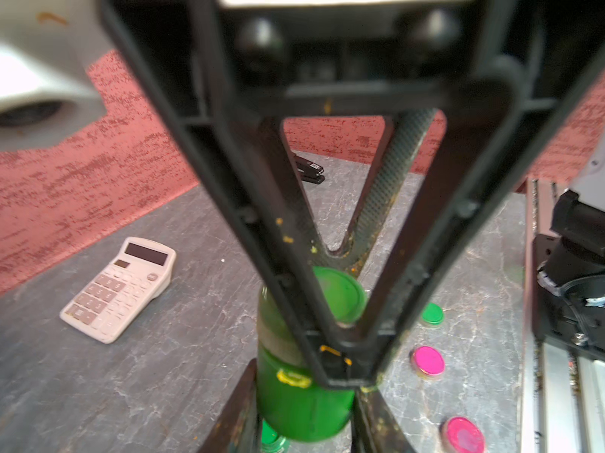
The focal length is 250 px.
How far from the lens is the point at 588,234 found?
249 millimetres

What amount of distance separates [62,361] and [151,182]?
395 mm

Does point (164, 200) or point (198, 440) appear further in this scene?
point (164, 200)

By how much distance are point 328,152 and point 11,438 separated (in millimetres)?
816

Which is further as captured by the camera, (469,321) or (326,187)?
(326,187)

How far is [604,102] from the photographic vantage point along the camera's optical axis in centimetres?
45.0

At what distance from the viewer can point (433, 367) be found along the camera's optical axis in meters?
0.28

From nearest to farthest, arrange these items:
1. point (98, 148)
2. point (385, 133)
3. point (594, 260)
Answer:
1. point (385, 133)
2. point (594, 260)
3. point (98, 148)

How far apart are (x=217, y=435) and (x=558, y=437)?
33.8 cm

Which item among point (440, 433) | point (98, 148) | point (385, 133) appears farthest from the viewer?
point (98, 148)

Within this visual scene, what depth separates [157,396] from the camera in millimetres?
292

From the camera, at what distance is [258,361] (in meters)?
0.08

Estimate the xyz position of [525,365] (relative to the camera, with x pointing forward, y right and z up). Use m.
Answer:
(0.284, 0.250, -0.145)

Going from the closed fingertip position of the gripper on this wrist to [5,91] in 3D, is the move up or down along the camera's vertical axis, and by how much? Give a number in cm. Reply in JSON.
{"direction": "up", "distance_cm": 7.8}

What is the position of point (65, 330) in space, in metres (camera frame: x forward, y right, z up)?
(0.372, -0.343, -0.140)

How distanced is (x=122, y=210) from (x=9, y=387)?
1.164 feet

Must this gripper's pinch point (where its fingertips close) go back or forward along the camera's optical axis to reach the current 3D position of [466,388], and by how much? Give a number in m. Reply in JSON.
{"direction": "forward", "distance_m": 0.175}

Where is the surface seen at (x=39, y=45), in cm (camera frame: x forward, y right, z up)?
(6.2, -6.4, 4.1)

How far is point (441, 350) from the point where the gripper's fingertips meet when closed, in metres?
0.28

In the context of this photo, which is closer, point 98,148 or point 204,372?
point 204,372

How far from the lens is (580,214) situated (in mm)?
252

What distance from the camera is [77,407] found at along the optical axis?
0.29 m

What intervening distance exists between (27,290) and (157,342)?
296 mm

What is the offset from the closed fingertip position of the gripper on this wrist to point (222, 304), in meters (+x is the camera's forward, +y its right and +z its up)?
(0.285, -0.119, -0.058)

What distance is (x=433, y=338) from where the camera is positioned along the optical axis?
31.4 cm

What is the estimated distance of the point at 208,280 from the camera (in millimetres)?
421

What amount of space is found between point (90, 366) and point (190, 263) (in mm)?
182
